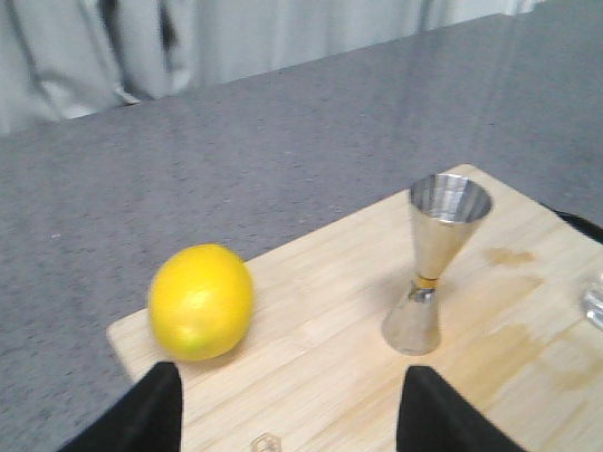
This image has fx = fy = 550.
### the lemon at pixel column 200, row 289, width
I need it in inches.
2.5 in

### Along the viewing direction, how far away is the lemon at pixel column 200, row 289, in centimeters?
32.2 cm

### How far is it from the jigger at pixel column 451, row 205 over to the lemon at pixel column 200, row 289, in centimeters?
15.5 cm

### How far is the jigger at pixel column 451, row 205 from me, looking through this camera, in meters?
0.324 m

